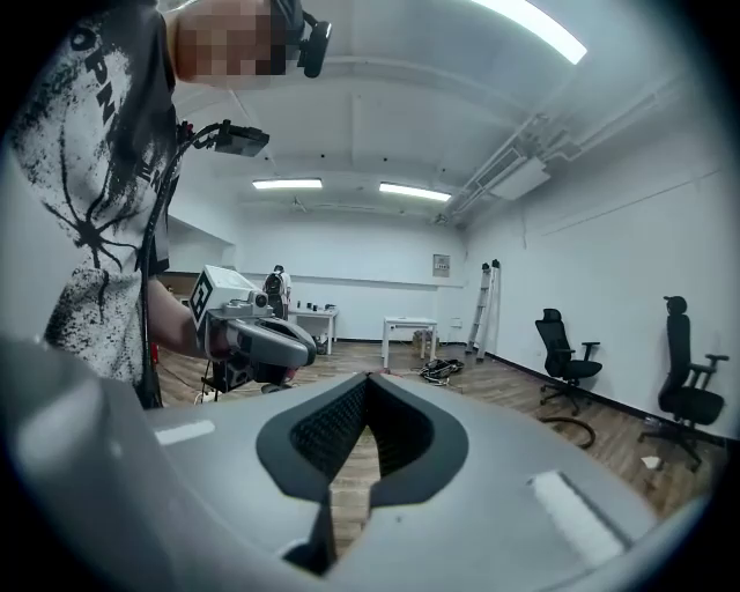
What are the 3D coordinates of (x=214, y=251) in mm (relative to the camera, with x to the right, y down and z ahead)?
(-3432, -839, 3143)

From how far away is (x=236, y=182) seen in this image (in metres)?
2.69

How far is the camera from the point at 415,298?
392.9 centimetres

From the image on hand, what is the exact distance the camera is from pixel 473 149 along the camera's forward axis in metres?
1.99

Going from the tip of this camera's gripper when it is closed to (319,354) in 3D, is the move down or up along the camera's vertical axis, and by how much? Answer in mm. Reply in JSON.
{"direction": "down", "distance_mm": 1103}

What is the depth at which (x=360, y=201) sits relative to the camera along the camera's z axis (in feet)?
11.50

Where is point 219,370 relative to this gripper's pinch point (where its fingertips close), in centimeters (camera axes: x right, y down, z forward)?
(-19.1, 5.6, 7.3)

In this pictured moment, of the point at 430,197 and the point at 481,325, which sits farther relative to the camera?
the point at 481,325

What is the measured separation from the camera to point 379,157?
2489mm

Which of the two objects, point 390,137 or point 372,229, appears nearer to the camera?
point 390,137

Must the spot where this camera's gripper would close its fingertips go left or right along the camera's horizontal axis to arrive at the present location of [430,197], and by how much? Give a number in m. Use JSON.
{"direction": "right", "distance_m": 1.045}

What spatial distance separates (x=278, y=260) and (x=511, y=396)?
4.69 metres

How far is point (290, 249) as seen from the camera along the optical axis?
370.2cm

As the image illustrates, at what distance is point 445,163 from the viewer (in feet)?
7.93

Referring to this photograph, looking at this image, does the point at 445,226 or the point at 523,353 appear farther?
the point at 445,226

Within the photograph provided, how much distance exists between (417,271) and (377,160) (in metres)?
2.43

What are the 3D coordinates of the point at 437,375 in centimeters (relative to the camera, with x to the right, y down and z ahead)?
(95.9, 118.6, 216.7)

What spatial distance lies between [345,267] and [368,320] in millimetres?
1289

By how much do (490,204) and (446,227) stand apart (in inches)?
46.35

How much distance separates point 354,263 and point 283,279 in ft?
5.36

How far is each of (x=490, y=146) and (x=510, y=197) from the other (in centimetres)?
87.9

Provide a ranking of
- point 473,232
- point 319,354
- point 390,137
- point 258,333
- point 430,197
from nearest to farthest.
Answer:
point 258,333 < point 390,137 < point 430,197 < point 319,354 < point 473,232

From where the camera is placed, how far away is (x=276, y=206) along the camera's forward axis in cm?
365.4

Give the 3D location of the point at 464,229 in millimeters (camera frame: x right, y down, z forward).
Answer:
(2430, -1498, 3964)

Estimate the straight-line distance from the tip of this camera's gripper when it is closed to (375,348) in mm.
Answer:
3615

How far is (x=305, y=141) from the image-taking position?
213.4 centimetres

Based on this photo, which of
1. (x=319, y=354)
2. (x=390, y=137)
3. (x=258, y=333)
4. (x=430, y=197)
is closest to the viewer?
(x=258, y=333)
